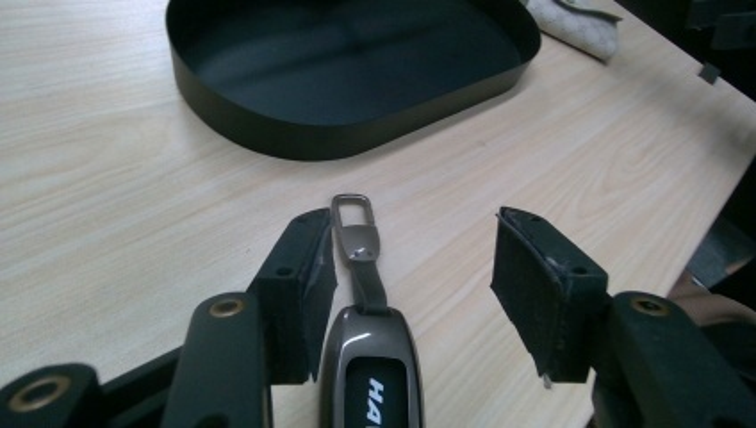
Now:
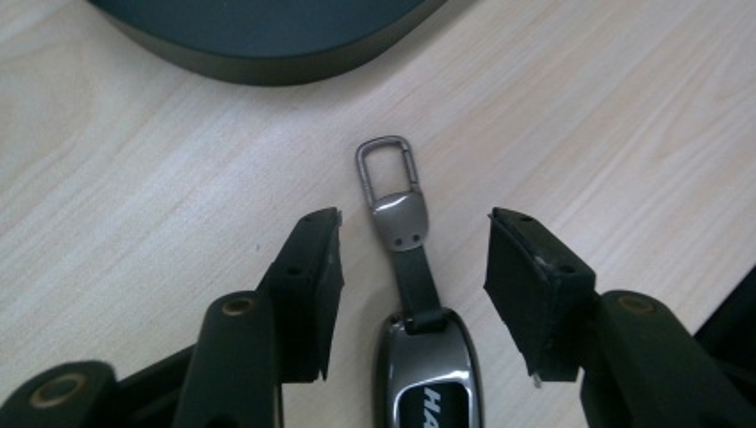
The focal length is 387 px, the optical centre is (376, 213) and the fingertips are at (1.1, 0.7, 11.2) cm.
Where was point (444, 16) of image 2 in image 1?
[398, 144]
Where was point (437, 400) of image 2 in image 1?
[381, 390]
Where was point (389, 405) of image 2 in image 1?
[335, 376]
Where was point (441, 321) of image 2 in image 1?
[387, 312]
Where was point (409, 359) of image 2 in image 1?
[357, 334]
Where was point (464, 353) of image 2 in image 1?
[404, 340]
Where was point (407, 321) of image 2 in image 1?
[359, 307]
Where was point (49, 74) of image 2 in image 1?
[144, 128]
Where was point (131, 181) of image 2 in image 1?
[170, 191]
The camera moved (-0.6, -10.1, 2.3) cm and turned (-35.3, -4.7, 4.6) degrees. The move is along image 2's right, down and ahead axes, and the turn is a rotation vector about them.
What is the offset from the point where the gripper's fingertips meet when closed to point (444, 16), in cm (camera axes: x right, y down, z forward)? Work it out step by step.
Match in image 1: (398, 144)
Lens distortion: small
Without the rotation = (398, 144) rotated by (35.3, 4.7, -4.6) degrees = (426, -186)
Parallax in y = -186 - 16 = -202 px
Pixels from centre = -186 - 213 = -399 px
Depth = (focal length * move down - pixels from centre * move ahead) / parallax = (387 * (-10.1) - (-399) * 2.3) / (-202) = (-3908.7 - (-917.7)) / (-202) = -2991 / (-202) = 14.8 cm
Right of the camera = (x - centre x) * depth / focal length = (444 - 376) * 14.8 / 387 = 2.6 cm
Down from the camera = (y - centre y) * depth / focal length = (16 - 213) * 14.8 / 387 = -7.5 cm
Offset = (right, down, depth) - fingertips = (2.6, -7.5, 14.8) - (1.1, 0.7, 11.2) = (1.5, -8.2, 3.6) cm
Is that point where the fingertips would close? no
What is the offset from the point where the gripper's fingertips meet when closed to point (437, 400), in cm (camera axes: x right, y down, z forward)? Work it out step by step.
Match in image 1: (381, 390)
Lens distortion: small
Without the rotation = (381, 390) rotated by (35.3, 4.7, -4.6) degrees = (416, 138)
Parallax in y = 138 - 400 = -262 px
Pixels from centre = 138 - 213 = -75 px
Depth = (focal length * move down - pixels from centre * move ahead) / parallax = (387 * (-10.1) - (-75) * 2.3) / (-262) = (-3908.7 - (-172.5)) / (-262) = -3736.2 / (-262) = 14.3 cm
Right of the camera = (x - centre x) * depth / focal length = (437 - 376) * 14.3 / 387 = 2.3 cm
Down from the camera = (y - centre y) * depth / focal length = (400 - 213) * 14.3 / 387 = 6.9 cm
Offset = (right, down, depth) - fingertips = (2.3, 6.9, 14.3) - (1.1, 0.7, 11.2) = (1.2, 6.2, 3.1) cm
Is that point where the fingertips would close? no
